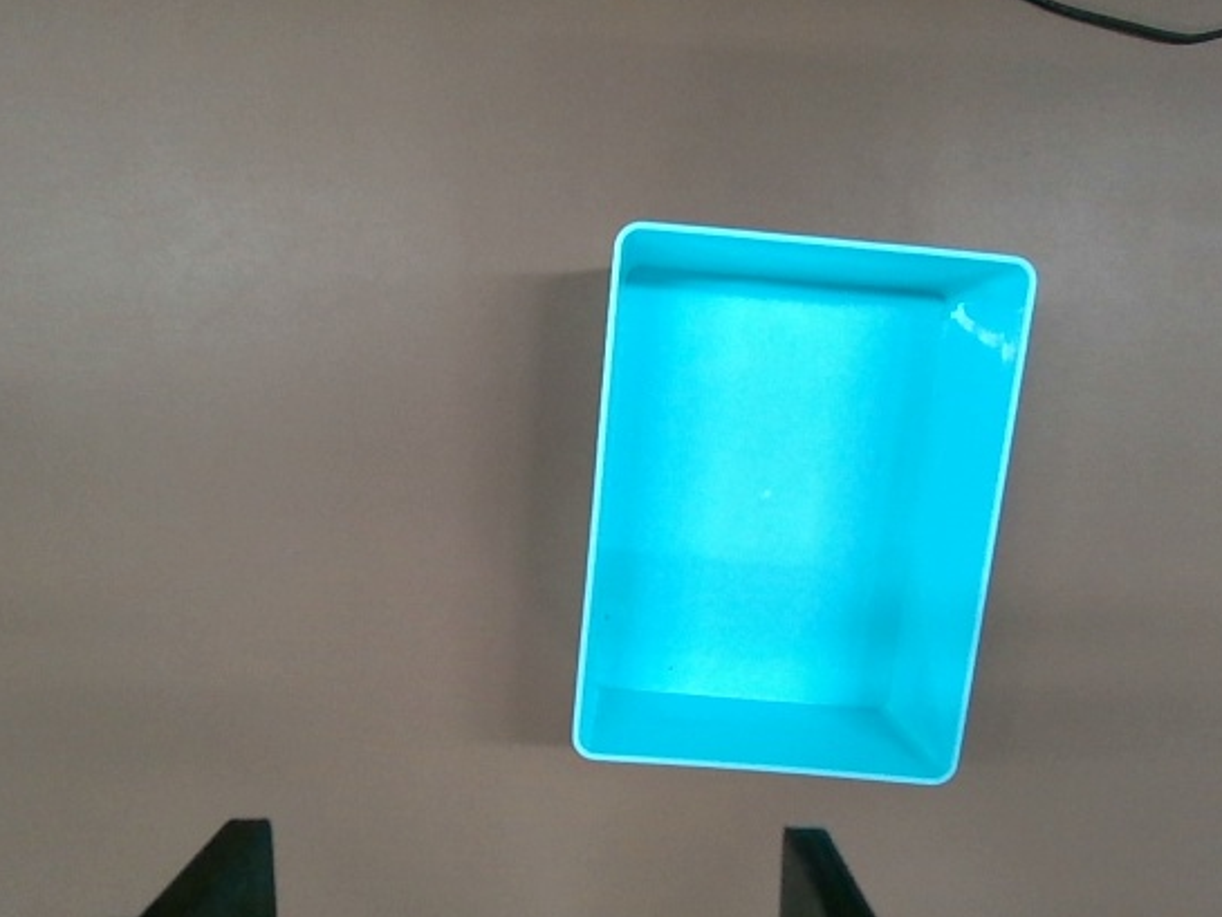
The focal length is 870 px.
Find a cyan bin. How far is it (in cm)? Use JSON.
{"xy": [797, 505], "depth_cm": 61.3}
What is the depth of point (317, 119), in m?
0.57
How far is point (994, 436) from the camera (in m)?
0.53
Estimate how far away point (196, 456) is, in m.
0.61
